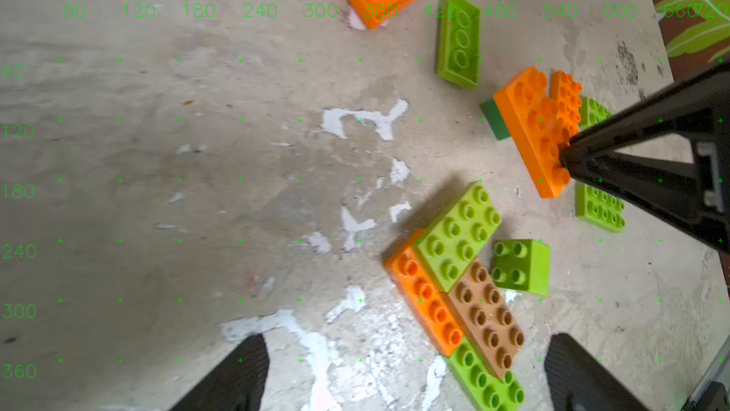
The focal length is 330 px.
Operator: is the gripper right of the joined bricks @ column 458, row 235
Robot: No
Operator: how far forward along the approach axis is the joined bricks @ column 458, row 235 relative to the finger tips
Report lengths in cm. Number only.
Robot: 9.4
